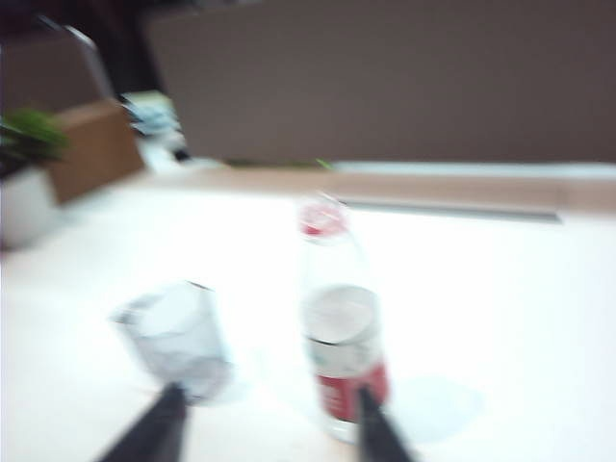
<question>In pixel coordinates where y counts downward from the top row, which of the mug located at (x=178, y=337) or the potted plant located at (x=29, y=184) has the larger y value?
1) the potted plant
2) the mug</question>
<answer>2</answer>
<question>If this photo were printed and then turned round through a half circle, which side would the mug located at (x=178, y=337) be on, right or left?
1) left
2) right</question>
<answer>2</answer>
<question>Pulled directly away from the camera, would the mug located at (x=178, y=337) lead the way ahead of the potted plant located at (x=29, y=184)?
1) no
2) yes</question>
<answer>1</answer>
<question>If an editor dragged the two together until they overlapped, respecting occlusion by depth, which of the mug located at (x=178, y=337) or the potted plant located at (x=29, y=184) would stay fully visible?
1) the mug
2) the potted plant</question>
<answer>1</answer>
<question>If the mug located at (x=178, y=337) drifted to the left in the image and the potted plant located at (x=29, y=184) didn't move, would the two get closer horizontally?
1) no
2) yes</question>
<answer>2</answer>
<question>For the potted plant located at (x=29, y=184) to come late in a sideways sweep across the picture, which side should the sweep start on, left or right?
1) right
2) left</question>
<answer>1</answer>
